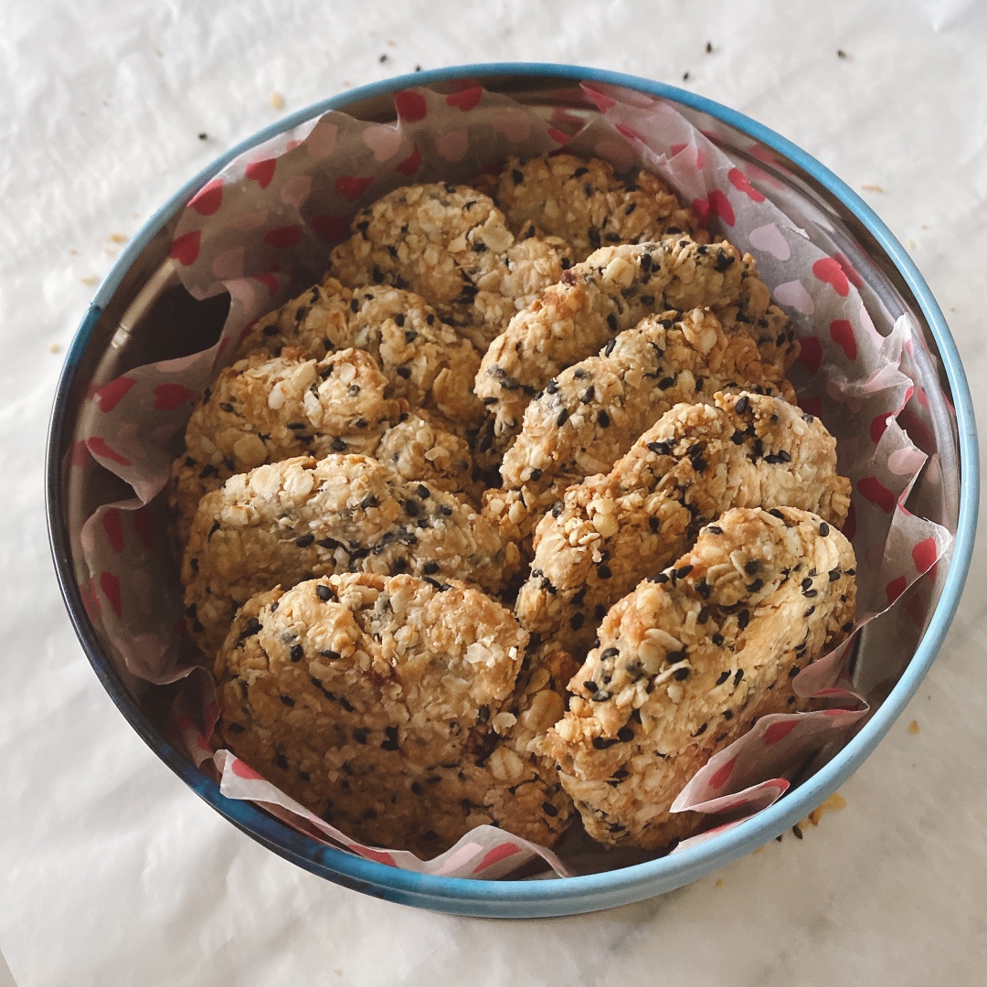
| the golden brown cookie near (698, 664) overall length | 7 cm |
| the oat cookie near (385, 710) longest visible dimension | 8 cm |
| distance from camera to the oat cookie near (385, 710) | 31 cm |
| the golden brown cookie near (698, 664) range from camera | 29 cm |
